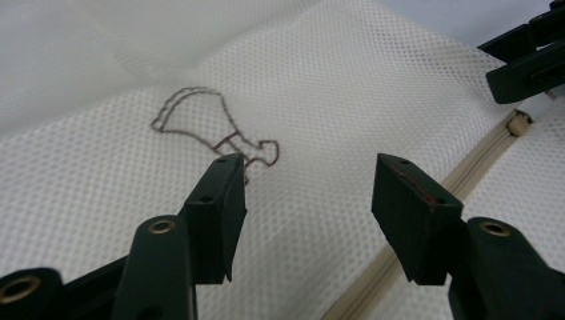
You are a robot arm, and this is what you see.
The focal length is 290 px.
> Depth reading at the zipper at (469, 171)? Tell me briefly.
Looks like 172 millimeters.
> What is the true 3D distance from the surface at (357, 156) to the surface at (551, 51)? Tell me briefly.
Just about 123 millimeters.
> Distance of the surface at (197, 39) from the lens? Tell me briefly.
Depth: 237 millimeters.
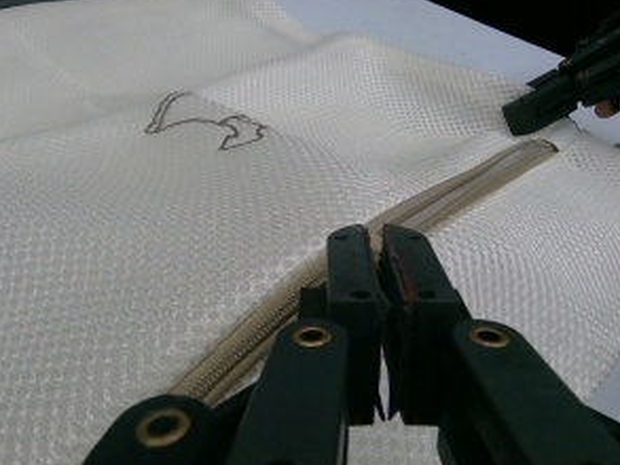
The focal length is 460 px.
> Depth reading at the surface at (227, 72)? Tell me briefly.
Looks like 364 millimeters.
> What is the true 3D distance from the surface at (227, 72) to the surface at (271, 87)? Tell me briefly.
Just about 50 millimeters.
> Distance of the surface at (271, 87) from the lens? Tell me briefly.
Depth: 337 millimeters.
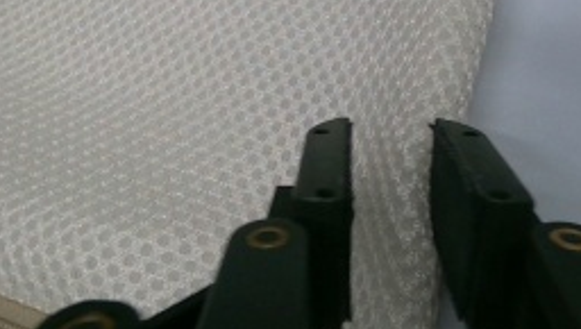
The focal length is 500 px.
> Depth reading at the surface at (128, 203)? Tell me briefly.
Looks like 119 millimeters.
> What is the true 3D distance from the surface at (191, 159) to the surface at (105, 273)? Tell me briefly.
Just about 30 millimeters.
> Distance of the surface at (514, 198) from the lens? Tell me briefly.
Depth: 69 millimeters.
